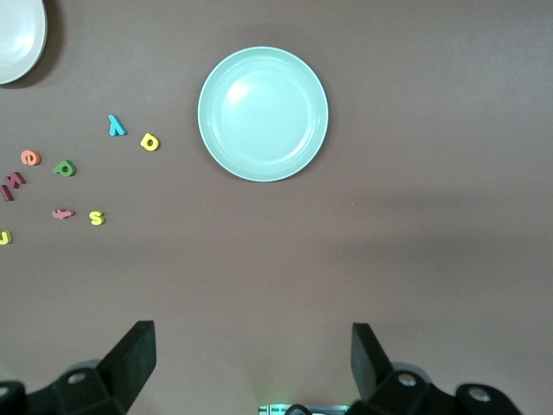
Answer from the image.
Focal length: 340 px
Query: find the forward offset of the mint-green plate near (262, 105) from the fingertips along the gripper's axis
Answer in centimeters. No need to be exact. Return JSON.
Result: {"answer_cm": 38}
